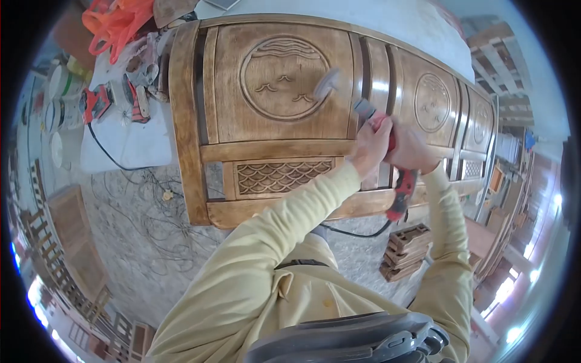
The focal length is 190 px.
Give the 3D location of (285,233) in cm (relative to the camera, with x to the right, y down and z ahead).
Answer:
(-0.9, 7.7, 27.8)

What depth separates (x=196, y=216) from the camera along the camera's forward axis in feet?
1.592

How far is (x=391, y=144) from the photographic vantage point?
348 mm

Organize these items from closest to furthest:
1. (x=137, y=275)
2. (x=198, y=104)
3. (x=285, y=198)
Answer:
(x=285, y=198) < (x=198, y=104) < (x=137, y=275)

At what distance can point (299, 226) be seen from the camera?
0.292 m

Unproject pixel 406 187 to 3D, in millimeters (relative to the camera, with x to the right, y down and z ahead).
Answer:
(262, 10, 368)

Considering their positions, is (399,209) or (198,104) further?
(198,104)

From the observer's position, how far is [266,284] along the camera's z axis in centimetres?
19.9

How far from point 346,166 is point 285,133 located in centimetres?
21.4

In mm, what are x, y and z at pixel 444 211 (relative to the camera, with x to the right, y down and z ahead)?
(302, 56, 271)

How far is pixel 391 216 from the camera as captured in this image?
37.5 centimetres

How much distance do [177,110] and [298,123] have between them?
0.322 metres

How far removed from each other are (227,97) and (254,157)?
17.7 cm

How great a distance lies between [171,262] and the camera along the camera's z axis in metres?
1.308

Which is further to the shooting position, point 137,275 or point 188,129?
point 137,275

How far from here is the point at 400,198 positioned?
370mm

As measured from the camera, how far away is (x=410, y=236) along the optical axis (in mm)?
1541

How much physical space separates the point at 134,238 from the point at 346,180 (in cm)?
179.5

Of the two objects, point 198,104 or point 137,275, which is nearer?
point 198,104

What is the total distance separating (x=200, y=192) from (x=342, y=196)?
0.376 meters

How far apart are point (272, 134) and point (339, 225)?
1206mm

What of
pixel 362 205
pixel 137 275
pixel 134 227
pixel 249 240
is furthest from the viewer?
pixel 137 275

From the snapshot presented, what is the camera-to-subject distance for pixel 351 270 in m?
1.653
